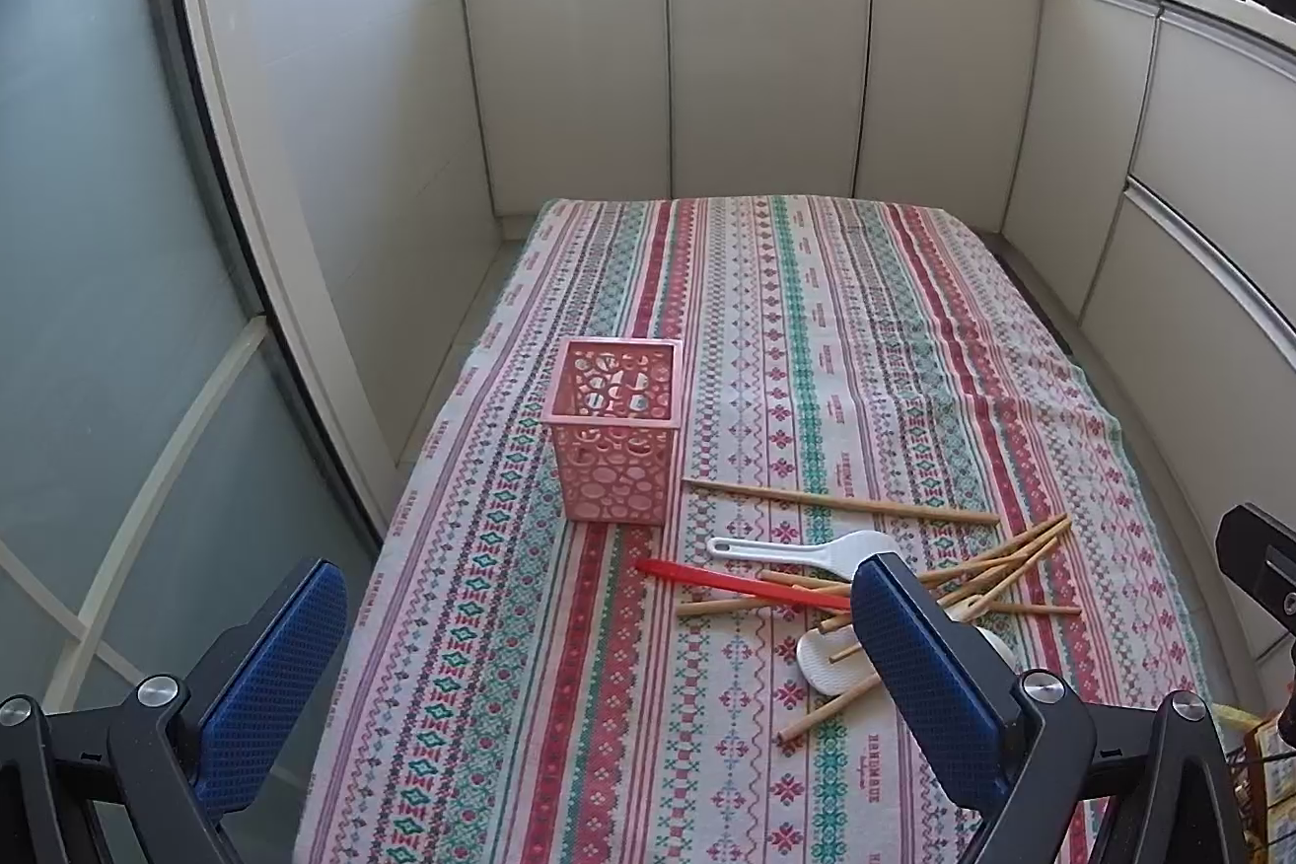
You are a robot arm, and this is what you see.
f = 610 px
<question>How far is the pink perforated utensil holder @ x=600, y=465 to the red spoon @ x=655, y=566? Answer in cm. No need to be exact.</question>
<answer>The distance is about 8 centimetres.</answer>
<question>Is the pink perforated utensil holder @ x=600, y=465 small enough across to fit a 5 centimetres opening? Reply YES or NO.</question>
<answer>NO.</answer>
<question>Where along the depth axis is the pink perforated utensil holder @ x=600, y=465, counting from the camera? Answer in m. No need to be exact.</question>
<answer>0.36 metres from the camera.</answer>
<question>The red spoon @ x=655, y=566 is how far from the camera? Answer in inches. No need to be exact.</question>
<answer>Maybe 15 inches.</answer>
